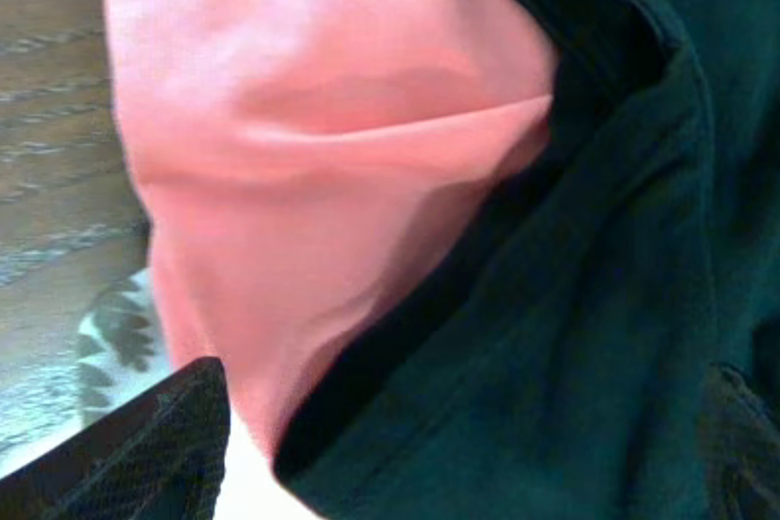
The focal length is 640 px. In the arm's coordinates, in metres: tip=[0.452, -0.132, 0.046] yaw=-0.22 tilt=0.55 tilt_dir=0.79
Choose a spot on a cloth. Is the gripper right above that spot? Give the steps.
Cloth: at (335, 65)
Going straight down, the gripper lands at: (434, 383)
Error right in the image ≈ -0.016 m
Error up in the image ≈ 0.055 m
Image right, in the arm's axes = (cos(yaw), sin(yaw)) = (cos(-0.22), sin(-0.22)) = (0.976, -0.218)
Image up, in the arm's axes = (-sin(yaw), cos(yaw)) = (0.218, 0.976)
Move = error right × image right + error up × image up = -0.016 × (0.976, -0.218) + 0.055 × (0.218, 0.976) = (-0.004, 0.057) m
Goal = tip + move = (0.452, -0.132) + (-0.004, 0.057) = (0.448, -0.075) m
Length of the move = √((-0.004)² + 0.057²) = 0.057 m
Lined up (within 0.02 m)? 0.057 ≥ 0.02, so no
